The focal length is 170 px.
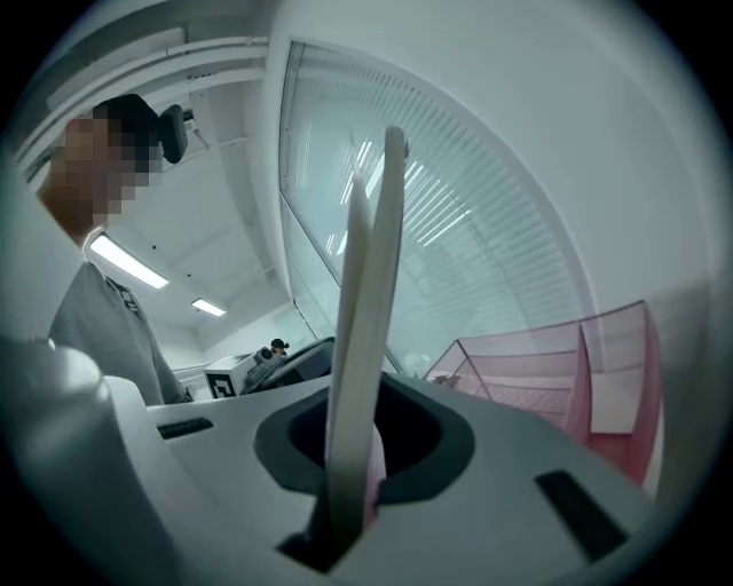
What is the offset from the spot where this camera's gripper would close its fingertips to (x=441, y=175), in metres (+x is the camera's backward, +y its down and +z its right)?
(-0.257, -0.336, 0.191)

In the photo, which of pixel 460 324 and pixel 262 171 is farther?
pixel 262 171

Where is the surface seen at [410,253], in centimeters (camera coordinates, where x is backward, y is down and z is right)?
(-58.5, -12.8, 15.2)

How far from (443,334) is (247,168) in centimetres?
285.6

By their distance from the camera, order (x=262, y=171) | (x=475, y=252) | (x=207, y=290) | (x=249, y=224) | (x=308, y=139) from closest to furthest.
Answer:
(x=475, y=252) < (x=308, y=139) < (x=262, y=171) < (x=249, y=224) < (x=207, y=290)

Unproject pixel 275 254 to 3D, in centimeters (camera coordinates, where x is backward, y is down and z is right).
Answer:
(-310.1, -69.0, -177.6)

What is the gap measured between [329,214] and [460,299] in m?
0.753

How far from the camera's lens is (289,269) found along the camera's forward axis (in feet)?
8.865

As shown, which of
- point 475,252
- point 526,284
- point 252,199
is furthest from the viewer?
point 252,199

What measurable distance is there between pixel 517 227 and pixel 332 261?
990mm

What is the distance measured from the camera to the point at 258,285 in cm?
507.9

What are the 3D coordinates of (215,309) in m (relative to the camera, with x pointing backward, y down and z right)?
(-3.301, 0.458, -3.549)

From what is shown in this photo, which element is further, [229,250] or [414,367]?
[229,250]

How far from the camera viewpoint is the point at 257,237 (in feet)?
10.531

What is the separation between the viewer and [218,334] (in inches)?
174.60

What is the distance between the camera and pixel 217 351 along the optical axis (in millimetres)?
4315

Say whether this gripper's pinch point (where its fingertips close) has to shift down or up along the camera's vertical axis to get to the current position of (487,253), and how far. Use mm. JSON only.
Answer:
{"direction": "up", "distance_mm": 144}

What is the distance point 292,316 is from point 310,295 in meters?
3.438

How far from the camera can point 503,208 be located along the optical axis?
294 mm

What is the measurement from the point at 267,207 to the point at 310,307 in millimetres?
1621

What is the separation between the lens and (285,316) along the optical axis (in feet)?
16.849

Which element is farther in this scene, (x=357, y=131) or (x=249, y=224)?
(x=249, y=224)

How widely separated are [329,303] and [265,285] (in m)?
4.583

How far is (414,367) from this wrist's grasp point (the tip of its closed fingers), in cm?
97.8

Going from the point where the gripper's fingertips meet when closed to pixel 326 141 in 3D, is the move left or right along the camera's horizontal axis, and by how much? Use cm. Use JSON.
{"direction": "left", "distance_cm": 16.3}

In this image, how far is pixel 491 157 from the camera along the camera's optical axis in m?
0.253

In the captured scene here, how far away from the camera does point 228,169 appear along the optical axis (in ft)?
5.156
